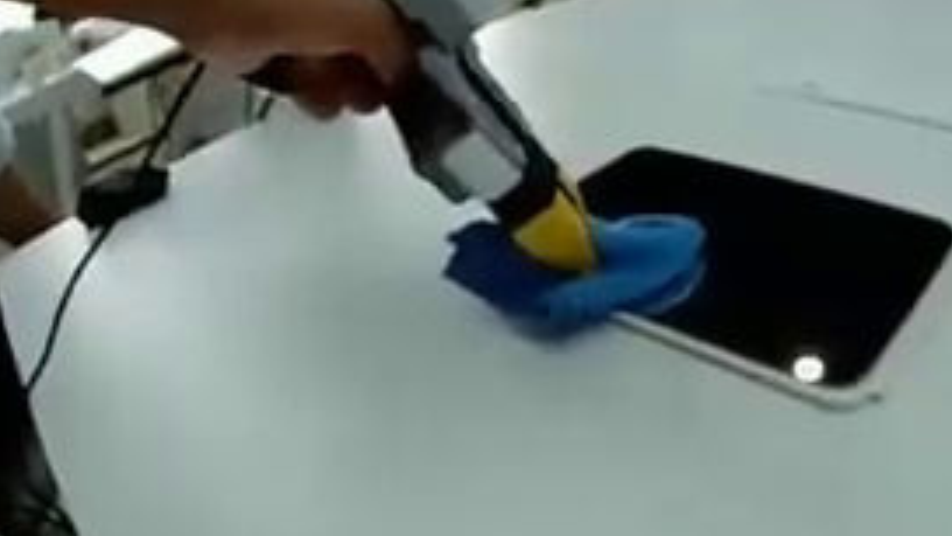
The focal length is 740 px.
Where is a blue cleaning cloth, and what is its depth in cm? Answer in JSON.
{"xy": [649, 253], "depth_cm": 35.1}
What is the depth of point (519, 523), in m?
0.254
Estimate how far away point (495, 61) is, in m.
0.794
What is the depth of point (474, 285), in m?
0.354
